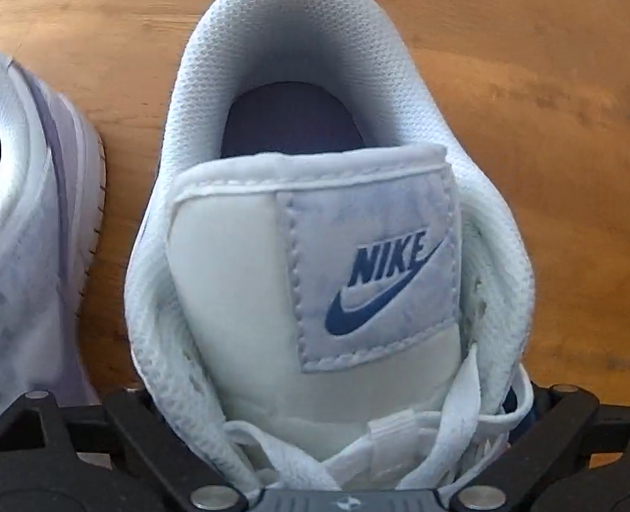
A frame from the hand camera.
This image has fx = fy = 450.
Query: Estimate how far from the lens the spot at pixel 421,509 is. Report lengths in inches.
Result: 2.2
Query: Find the depth of the spot at pixel 152,467. Report lengths in inches.
Result: 2.6
Query: Camera distance of the spot at pixel 482,489, in inches?
Result: 2.3
